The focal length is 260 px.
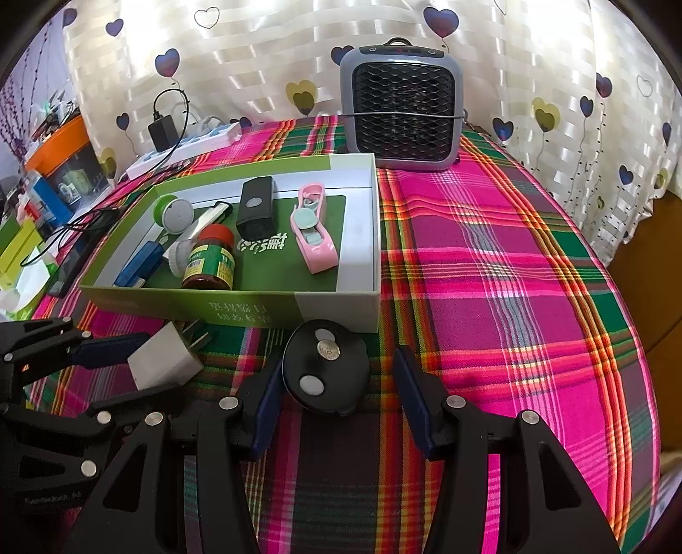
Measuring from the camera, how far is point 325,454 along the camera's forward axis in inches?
3.94

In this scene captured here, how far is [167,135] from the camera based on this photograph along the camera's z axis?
35.4 cm

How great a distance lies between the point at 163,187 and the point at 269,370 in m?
0.255

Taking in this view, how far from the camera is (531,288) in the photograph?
0.143 metres

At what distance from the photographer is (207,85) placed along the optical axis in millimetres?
350

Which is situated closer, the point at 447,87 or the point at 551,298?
the point at 551,298

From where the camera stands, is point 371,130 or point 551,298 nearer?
point 551,298

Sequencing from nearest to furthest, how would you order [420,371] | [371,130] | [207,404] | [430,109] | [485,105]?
[420,371] → [207,404] → [430,109] → [371,130] → [485,105]

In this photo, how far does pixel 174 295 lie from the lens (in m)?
0.124

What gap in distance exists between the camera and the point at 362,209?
0.205m

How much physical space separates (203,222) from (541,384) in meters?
0.270

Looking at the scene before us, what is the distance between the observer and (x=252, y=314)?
131 millimetres

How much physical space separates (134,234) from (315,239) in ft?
0.668

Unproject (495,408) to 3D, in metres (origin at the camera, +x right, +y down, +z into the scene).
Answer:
(0.077, 0.060, 0.103)

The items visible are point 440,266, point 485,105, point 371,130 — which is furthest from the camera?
point 485,105

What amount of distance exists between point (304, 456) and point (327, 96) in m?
0.516

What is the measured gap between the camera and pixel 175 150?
0.361 m

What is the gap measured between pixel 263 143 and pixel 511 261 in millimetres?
367

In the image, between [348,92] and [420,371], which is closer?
[420,371]

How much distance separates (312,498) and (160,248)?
0.695 ft

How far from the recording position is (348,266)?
167 millimetres

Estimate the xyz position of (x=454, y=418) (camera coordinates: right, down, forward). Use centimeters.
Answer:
(3.6, 4.1, 6.9)

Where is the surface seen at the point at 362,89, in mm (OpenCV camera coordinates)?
(21, -176, 187)
